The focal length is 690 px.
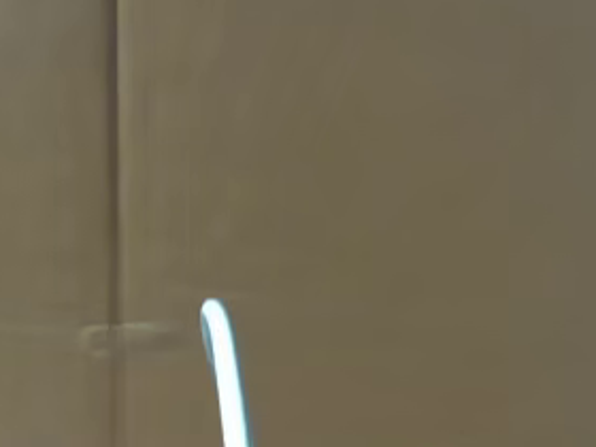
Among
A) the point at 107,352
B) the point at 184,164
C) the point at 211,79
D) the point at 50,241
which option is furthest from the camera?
the point at 107,352

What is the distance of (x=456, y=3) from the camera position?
9.39 inches

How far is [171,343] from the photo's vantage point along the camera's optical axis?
1.159 ft

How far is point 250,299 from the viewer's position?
1.088ft

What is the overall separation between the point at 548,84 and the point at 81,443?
0.332 m

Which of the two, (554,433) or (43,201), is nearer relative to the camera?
(43,201)

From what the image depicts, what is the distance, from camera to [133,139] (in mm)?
268

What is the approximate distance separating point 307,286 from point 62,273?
0.377 ft

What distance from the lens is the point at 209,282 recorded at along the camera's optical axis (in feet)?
1.059

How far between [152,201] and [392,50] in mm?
114

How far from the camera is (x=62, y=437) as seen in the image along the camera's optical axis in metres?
0.412

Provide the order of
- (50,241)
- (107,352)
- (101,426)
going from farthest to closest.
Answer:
(101,426), (107,352), (50,241)

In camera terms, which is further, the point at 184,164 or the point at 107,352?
the point at 107,352

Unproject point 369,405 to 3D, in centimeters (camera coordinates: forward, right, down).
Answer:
(39.4, 4.0, 10.4)

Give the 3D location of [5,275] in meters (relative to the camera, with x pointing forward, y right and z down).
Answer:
(0.315, -0.138, 0.025)

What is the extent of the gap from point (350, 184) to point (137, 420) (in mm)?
211

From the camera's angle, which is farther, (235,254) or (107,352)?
(107,352)

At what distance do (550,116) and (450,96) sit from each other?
39 millimetres

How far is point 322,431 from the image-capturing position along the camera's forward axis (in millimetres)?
410

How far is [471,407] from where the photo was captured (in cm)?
39.7

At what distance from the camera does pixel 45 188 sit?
0.283 metres

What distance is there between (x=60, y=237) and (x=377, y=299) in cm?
15.0

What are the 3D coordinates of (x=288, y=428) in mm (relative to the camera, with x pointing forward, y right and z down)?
(408, -6, 123)
